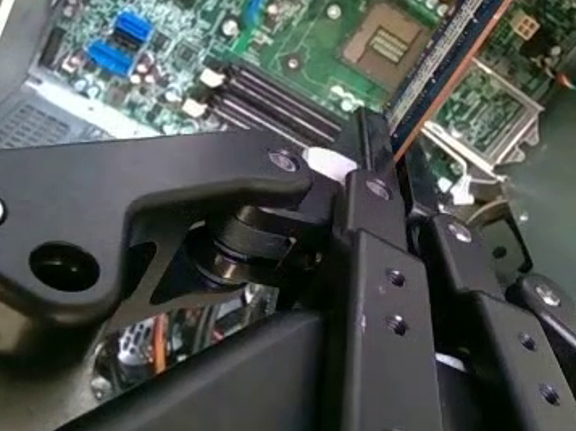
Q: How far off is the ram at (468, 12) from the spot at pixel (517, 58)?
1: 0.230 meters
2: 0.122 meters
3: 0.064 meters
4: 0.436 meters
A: 1: 0.230 meters
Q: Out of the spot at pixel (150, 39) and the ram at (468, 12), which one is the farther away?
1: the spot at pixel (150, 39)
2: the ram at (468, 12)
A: 1: the spot at pixel (150, 39)
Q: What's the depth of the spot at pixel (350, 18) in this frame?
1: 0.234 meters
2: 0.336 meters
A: 2: 0.336 meters
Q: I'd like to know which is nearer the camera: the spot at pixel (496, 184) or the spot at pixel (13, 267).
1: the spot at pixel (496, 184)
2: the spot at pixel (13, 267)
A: 2: the spot at pixel (13, 267)
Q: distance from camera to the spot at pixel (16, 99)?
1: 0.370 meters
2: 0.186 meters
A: 1: 0.370 meters
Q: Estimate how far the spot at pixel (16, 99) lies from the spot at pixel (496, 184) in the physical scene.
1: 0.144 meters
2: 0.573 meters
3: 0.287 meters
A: 3: 0.287 meters
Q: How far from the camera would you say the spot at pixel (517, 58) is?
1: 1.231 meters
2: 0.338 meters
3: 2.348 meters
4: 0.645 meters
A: 2: 0.338 meters
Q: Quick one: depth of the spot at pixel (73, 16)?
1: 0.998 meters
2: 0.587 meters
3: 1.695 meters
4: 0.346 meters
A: 4: 0.346 meters
